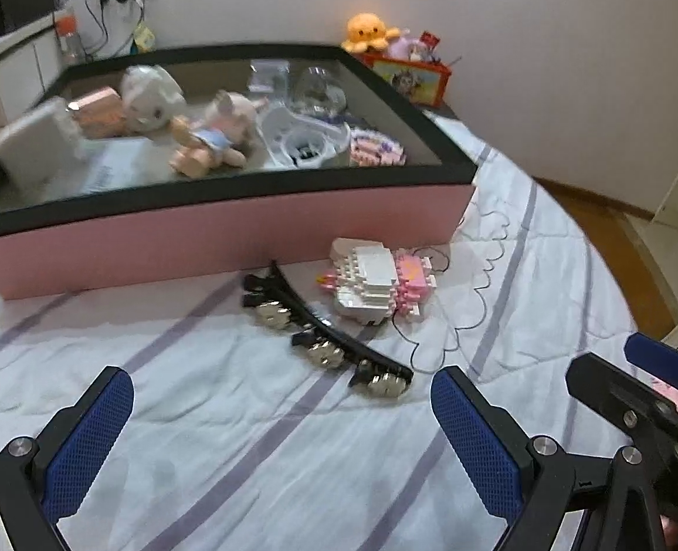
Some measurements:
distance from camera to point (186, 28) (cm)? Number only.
100.6
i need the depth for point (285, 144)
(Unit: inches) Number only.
7.8
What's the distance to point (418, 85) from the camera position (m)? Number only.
1.125
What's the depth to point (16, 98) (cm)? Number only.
65.8
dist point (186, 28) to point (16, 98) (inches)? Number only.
26.0
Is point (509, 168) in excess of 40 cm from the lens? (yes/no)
No
